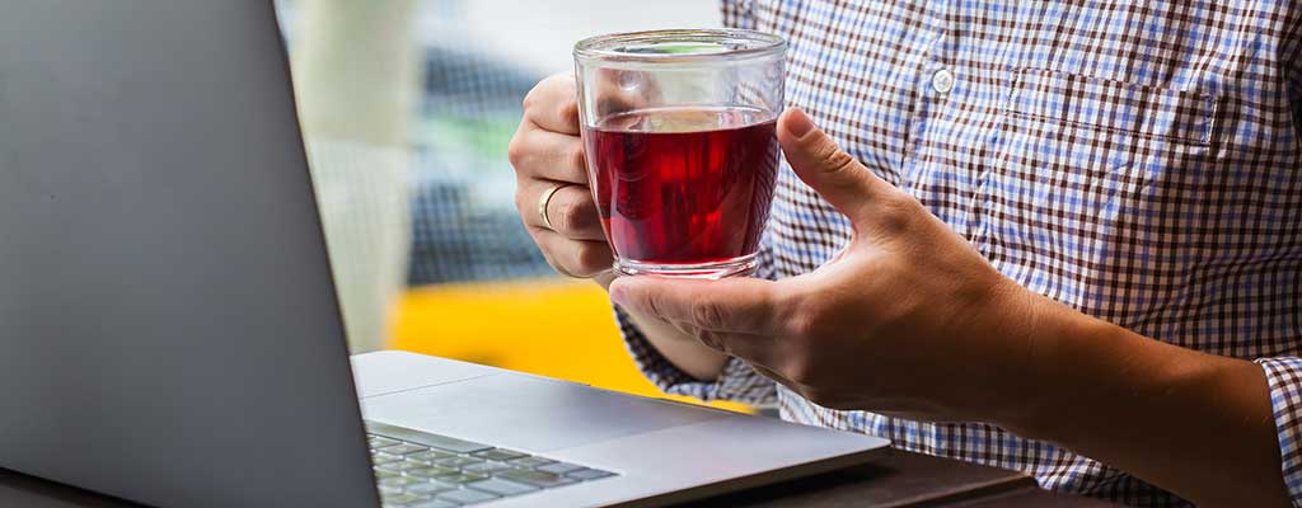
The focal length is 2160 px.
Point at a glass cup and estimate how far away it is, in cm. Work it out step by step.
Pixel: (682, 145)
Opposite edges: (675, 31), (689, 277)
Apparent span = sqrt((689 - 675)^2 + (277 - 31)^2) = 246 px
Actual span ≈ 10.0 cm
Distance = focal length * actual span / apparent span = 2160 * 10.0 / 246 = 87.8 cm
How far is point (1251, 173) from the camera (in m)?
1.060
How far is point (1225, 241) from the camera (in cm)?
106.3
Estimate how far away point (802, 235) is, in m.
1.197
